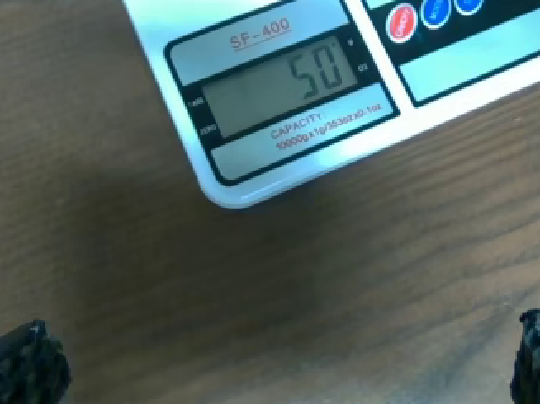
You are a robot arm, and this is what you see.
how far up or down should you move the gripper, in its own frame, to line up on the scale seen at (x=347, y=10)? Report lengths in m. 0.038 metres up.
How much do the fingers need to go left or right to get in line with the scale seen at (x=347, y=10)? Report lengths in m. 0.021 metres to the right.
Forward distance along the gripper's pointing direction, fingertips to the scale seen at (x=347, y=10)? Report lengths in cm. 13.1 centimetres.
